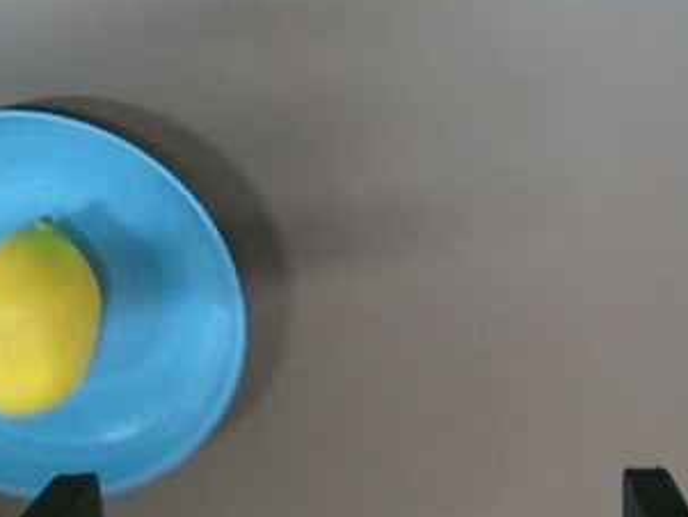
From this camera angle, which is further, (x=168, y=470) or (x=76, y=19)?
(x=168, y=470)

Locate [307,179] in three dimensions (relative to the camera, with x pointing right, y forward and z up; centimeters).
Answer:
(-1.7, 42.8, 3.8)

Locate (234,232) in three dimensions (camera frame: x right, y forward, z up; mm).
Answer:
(-53, 442, 14)

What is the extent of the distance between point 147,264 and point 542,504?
241mm

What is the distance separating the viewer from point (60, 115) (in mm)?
429

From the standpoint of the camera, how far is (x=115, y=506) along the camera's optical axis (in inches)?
19.91

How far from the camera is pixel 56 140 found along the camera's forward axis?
16.61 inches

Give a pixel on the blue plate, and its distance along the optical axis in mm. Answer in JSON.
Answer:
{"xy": [168, 293], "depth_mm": 449}

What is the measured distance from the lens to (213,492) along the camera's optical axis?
49.7 cm

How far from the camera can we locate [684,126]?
1.306ft

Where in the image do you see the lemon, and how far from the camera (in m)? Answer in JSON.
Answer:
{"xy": [28, 323], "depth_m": 0.404}

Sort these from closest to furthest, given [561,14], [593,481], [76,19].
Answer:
[561,14] < [76,19] < [593,481]

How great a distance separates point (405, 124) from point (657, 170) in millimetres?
121

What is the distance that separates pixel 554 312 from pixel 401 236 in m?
0.085

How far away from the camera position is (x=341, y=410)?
47.1cm

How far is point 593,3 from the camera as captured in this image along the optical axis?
383 mm

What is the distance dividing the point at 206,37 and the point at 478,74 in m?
0.127

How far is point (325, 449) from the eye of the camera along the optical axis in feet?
1.575

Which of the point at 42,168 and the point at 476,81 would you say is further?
the point at 42,168
